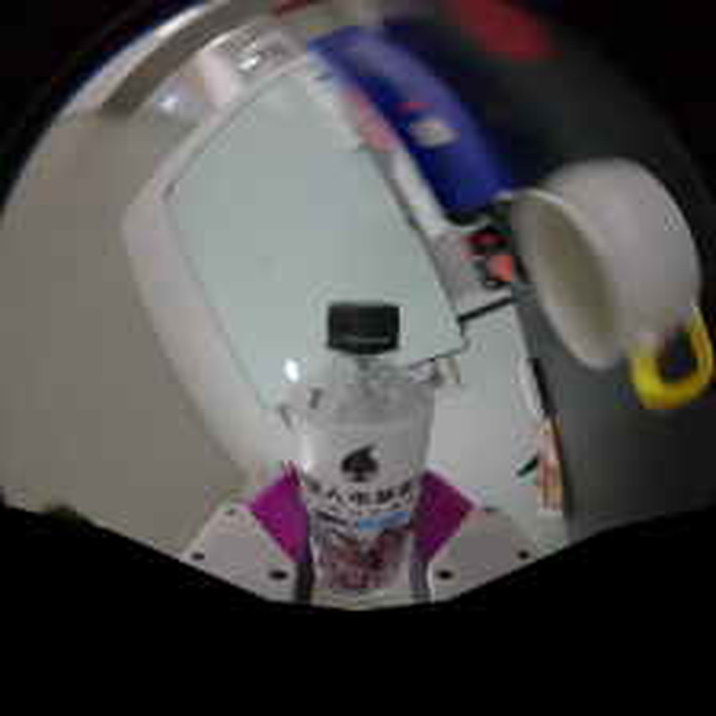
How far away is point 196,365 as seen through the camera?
165.5 centimetres

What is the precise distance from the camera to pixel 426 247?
2.521 feet

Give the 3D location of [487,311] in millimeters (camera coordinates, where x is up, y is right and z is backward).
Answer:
(158, 448, -892)

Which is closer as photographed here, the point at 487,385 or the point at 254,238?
the point at 254,238

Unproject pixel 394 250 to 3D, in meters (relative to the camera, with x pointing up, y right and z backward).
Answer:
(0.319, 0.109, -0.795)

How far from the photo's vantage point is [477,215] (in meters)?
0.33

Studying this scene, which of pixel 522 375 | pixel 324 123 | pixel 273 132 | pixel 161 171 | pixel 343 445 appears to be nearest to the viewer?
pixel 343 445

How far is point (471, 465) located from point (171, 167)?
2.77 meters

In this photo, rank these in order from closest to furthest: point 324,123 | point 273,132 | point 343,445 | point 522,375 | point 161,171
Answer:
1. point 343,445
2. point 522,375
3. point 324,123
4. point 273,132
5. point 161,171

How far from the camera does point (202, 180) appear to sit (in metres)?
0.87

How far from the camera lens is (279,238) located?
2.902 feet

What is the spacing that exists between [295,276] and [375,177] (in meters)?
0.43

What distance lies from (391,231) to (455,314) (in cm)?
31.9

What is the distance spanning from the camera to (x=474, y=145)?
0.24 metres

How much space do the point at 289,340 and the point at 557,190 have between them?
0.99 metres

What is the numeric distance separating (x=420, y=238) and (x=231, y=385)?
1.43 m

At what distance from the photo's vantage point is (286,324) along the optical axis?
3.334ft

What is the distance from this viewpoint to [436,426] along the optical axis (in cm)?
147.5

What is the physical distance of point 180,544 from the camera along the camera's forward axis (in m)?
1.18

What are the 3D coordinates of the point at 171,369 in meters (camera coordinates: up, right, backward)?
(-0.087, -1.337, -1.666)

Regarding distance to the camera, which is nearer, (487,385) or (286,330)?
(286,330)

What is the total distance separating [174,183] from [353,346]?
4.841 ft

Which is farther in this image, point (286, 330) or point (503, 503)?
point (503, 503)
